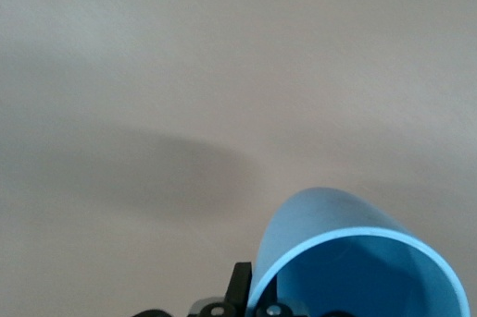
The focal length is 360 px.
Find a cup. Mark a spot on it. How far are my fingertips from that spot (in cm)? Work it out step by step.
Where the fingertips would meet: at (254, 298), depth: about 16.4 cm
Cup: at (357, 288), depth: about 19.8 cm
Forward = object depth - fingertip depth = 19.8 - 16.4 = 3.4 cm
Right of the fingertips: about 5.5 cm
Down from the fingertips: about 0.8 cm
Straight-line distance = sqrt(forward^2 + right^2 + down^2) = sqrt(3.4^2 + 5.5^2 + 0.8^2) = 6.5 cm
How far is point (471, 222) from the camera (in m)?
0.35
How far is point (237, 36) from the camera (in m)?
0.30
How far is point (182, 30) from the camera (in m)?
0.30
